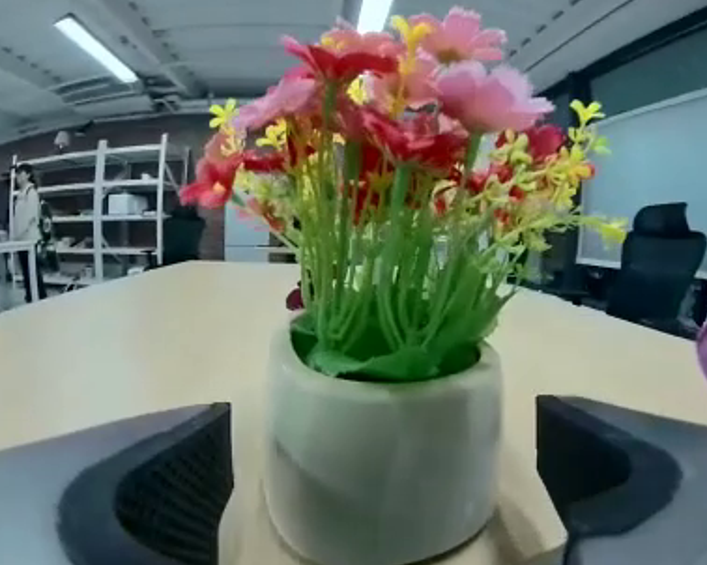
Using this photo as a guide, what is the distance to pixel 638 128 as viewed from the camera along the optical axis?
1397mm

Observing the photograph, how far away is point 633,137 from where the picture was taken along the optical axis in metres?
1.468

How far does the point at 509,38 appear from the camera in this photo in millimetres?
2005

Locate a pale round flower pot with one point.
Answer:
(384, 448)

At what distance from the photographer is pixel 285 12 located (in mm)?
2034
